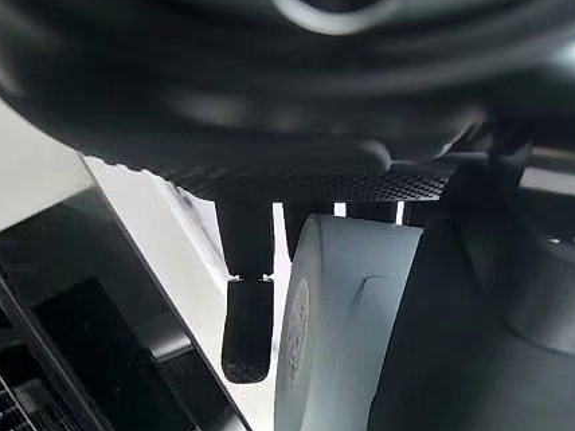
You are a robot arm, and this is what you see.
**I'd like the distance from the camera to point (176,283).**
about 34.1 cm

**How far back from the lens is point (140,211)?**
about 34.5 cm

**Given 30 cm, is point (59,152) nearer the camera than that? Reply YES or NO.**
NO

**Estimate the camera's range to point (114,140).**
about 6.9 cm

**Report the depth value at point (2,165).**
about 37.8 cm

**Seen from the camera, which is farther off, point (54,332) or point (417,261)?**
point (54,332)

